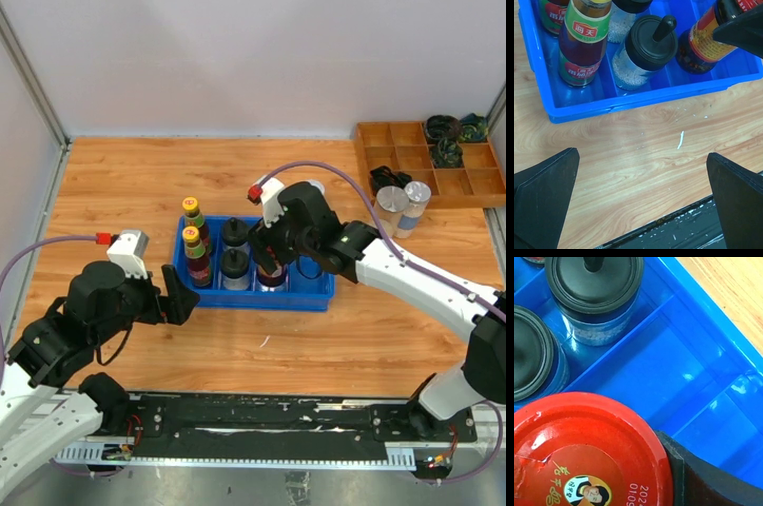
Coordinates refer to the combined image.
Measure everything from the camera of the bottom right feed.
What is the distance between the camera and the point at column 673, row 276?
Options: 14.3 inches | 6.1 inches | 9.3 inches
9.3 inches
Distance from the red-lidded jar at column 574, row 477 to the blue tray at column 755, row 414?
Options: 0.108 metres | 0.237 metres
0.237 metres
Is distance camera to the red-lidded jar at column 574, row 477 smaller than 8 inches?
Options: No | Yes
Yes
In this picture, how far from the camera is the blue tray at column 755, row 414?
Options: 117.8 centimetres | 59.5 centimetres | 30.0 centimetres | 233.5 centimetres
30.0 centimetres
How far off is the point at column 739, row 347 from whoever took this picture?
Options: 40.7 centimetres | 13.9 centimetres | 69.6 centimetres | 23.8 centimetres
23.8 centimetres
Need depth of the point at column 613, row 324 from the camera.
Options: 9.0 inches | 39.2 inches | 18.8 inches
9.0 inches
